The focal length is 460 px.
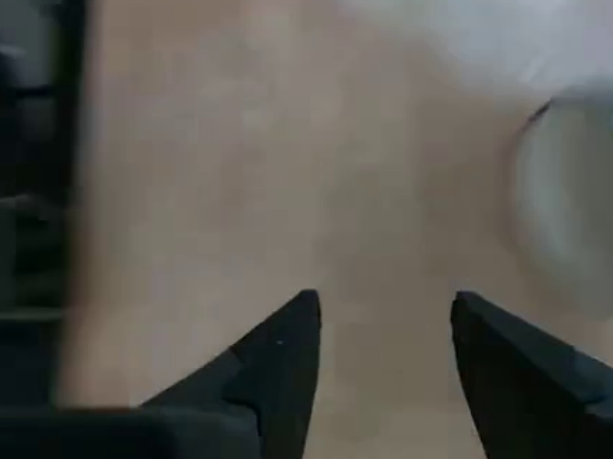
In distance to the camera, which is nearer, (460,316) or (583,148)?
(460,316)

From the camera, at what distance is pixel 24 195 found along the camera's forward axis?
0.690 ft

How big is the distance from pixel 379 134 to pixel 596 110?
110 millimetres

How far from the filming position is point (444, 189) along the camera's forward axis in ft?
0.694

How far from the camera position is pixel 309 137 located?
0.222 metres

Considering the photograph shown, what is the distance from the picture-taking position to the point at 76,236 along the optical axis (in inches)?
8.61

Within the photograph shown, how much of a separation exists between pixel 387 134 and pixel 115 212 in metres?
0.131

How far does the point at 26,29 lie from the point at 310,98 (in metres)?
0.146

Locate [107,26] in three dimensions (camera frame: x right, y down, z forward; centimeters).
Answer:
(-9.8, -10.1, 24.2)

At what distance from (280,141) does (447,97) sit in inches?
3.31

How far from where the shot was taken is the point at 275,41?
234 mm

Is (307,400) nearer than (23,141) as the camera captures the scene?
Yes

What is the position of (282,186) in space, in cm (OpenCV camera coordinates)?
(-1.1, -2.0, 21.7)

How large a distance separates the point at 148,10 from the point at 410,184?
0.519 ft

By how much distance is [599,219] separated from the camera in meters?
0.204

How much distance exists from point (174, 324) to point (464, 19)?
205mm

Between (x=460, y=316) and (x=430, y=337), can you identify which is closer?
(x=460, y=316)

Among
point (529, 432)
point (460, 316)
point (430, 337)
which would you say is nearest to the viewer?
point (529, 432)

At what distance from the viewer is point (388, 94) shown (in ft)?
0.735

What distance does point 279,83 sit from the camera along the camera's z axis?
0.229m

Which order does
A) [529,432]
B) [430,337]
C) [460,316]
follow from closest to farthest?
[529,432] → [460,316] → [430,337]

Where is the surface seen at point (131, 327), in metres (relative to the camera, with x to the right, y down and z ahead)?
(-0.075, 0.043, 0.208)

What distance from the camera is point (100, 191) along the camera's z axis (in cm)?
22.3
